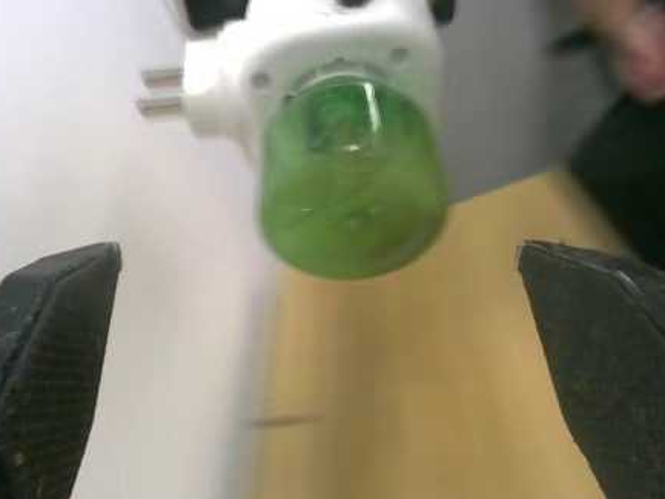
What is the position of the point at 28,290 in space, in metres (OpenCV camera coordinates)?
(-0.039, 0.005, 0.074)

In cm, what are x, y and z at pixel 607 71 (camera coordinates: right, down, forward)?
(42.9, -28.0, 97.4)

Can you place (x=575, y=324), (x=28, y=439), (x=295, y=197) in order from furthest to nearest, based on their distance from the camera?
(x=295, y=197), (x=575, y=324), (x=28, y=439)

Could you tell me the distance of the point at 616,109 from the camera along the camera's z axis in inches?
38.96

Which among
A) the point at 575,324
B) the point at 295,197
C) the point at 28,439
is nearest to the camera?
the point at 28,439

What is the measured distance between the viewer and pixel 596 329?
8.5 centimetres

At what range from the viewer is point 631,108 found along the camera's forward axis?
97.4 cm

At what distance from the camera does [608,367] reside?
83 millimetres

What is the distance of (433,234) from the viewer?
14.4 centimetres

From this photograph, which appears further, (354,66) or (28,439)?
(354,66)

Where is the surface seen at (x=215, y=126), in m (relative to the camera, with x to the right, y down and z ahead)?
(-0.032, -0.033, 0.160)

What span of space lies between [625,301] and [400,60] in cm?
8.9

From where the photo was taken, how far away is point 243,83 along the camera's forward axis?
0.148 metres

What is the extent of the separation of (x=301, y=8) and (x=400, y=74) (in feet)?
0.096

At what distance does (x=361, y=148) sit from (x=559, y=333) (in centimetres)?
5.7

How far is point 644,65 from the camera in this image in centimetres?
88.9

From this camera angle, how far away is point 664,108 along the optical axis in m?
0.952

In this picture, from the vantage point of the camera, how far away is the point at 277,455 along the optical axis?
431 mm

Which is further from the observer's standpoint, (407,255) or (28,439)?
(407,255)

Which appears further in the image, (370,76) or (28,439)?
(370,76)

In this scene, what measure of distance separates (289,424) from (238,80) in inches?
13.71

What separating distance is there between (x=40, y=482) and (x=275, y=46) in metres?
0.108

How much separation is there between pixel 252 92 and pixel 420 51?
0.139ft
